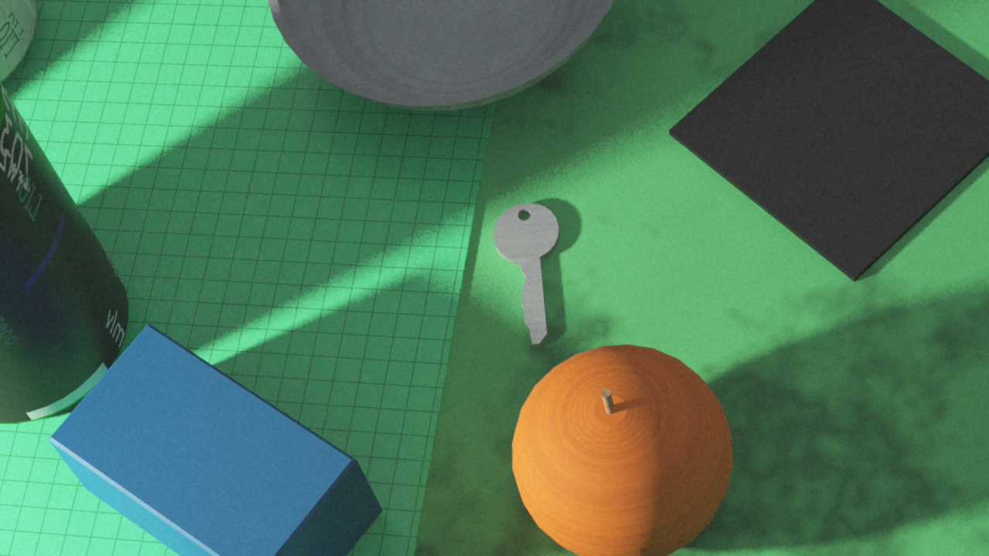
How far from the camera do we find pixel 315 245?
71.6cm

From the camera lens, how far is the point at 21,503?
0.688 m

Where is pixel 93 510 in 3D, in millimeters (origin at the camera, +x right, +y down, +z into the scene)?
(-119, 69, 683)

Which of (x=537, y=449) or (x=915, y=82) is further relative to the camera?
(x=915, y=82)

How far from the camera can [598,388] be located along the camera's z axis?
61.5 centimetres

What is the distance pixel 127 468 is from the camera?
64.6 centimetres

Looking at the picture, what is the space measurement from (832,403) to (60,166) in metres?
0.263

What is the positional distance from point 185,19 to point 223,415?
17.4 centimetres

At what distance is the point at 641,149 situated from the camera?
716 mm

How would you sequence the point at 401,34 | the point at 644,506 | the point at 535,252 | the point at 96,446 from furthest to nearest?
the point at 401,34
the point at 535,252
the point at 96,446
the point at 644,506

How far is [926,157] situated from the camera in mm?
695

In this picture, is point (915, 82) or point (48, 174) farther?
point (915, 82)

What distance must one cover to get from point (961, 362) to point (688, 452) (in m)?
0.101

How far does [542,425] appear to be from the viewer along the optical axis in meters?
0.618

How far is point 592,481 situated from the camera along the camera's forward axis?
60.7 cm

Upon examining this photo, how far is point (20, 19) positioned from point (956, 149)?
1.005ft

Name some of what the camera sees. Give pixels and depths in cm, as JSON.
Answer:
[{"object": "block", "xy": [211, 460], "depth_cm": 64.2}]

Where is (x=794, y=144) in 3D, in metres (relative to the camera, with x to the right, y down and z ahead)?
(0.092, -0.041, 0.705)
